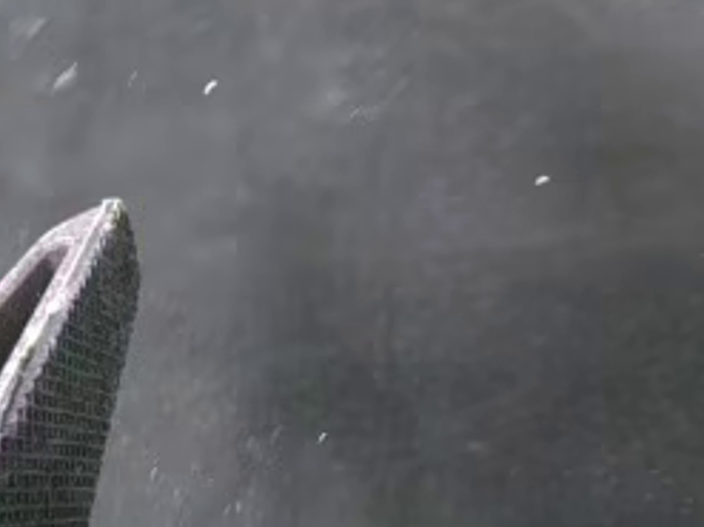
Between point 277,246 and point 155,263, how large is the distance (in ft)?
0.09

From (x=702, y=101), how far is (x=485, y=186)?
60mm

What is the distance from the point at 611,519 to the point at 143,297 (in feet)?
0.36

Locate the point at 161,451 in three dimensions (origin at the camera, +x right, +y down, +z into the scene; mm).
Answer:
(-40, 39, 196)

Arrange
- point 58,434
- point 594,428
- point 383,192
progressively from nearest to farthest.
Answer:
point 58,434 < point 594,428 < point 383,192

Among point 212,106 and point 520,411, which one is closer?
point 520,411

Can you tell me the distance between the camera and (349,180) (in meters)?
0.22

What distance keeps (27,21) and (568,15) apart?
13.8 centimetres

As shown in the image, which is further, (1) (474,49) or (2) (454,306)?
(1) (474,49)

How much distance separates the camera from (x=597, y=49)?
0.755 ft

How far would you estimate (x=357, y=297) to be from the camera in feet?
0.68

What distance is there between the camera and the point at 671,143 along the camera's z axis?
8.67 inches

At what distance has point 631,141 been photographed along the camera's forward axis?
221 millimetres

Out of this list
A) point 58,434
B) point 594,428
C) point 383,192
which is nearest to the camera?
point 58,434

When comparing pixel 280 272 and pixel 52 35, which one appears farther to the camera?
pixel 52 35

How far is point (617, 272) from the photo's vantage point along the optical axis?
209mm

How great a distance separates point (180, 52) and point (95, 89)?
0.075ft

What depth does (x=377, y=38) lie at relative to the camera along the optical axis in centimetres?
23.2

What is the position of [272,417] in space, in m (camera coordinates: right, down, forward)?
(-0.017, 0.033, 0.198)

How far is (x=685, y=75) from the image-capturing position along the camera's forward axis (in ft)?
0.75

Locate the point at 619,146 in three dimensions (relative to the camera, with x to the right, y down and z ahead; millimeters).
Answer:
(65, -28, 220)

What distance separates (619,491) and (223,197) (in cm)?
11.0

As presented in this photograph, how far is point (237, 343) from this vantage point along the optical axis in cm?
20.4
